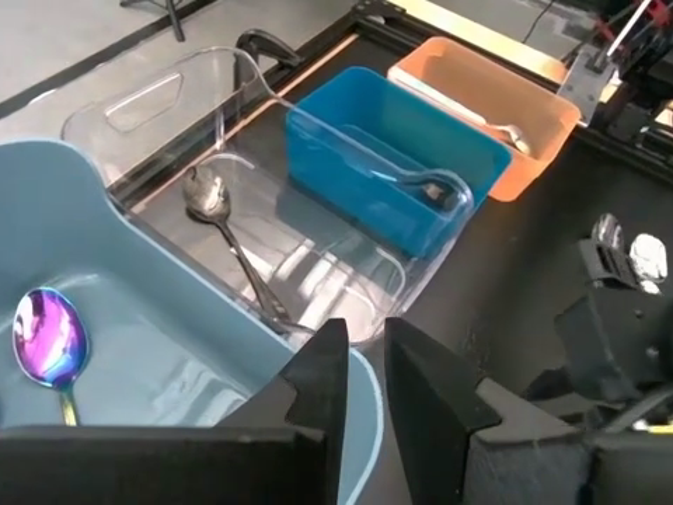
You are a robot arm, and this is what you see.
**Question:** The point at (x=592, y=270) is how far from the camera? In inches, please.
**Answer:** 12 inches

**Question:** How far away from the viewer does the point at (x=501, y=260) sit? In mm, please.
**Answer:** 433 millimeters

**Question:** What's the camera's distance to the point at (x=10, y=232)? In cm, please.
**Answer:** 28 centimeters

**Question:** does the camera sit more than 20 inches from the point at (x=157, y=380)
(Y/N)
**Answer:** N

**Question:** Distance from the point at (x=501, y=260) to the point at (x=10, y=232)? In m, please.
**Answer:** 0.39 meters

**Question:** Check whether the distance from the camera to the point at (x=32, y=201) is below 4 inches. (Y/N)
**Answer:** N

